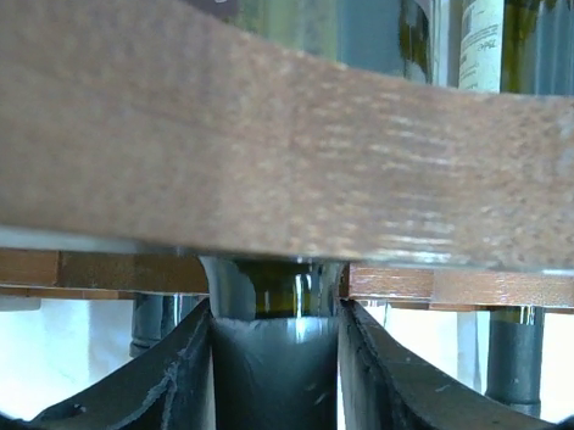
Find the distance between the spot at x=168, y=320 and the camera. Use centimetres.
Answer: 22.2 cm
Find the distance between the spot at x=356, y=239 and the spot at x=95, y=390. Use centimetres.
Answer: 5.0 cm
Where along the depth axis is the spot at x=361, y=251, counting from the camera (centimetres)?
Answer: 7.2 cm
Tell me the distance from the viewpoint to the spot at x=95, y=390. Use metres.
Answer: 0.084 m
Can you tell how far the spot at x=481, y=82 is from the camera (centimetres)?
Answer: 27.6 cm
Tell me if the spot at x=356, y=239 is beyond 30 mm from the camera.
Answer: Yep
